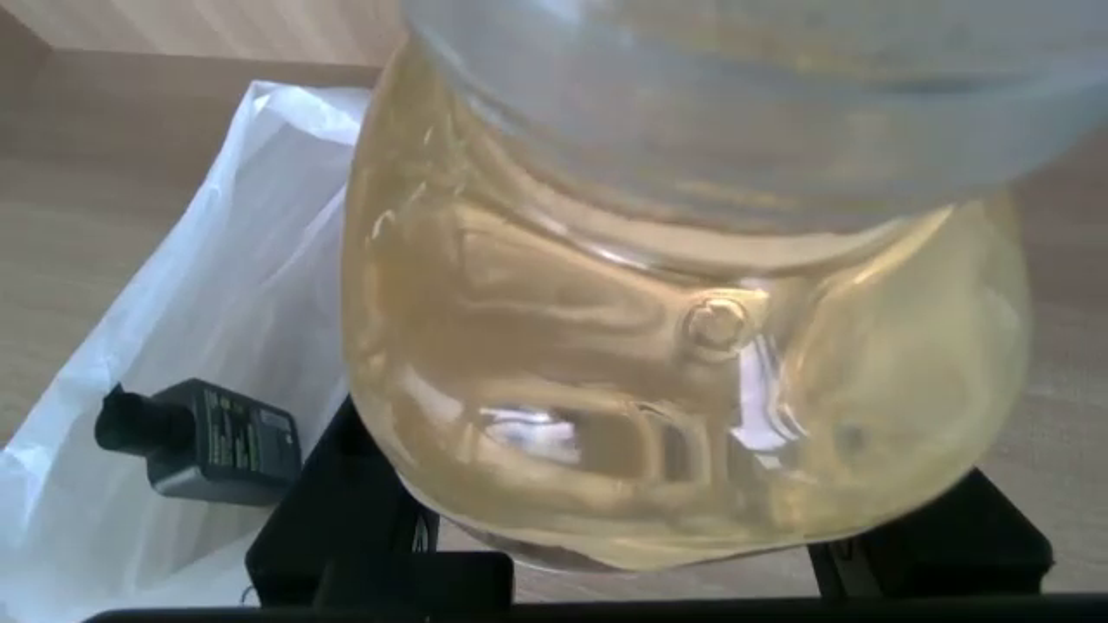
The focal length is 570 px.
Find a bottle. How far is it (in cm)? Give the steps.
Position in the image: (217, 443)
Opposite edges: (95, 428), (298, 450)
Apparent span = sqrt((298 - 95)^2 + (450 - 428)^2) = 204 px
Physical span: about 13.5 cm
Depth = focal length * physical span / apparent span = 570 * 13.5 / 204 = 37.7 cm
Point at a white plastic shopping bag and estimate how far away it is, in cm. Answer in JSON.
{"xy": [220, 317], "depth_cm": 41.9}
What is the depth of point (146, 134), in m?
0.626
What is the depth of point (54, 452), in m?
0.301
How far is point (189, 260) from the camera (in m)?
0.344
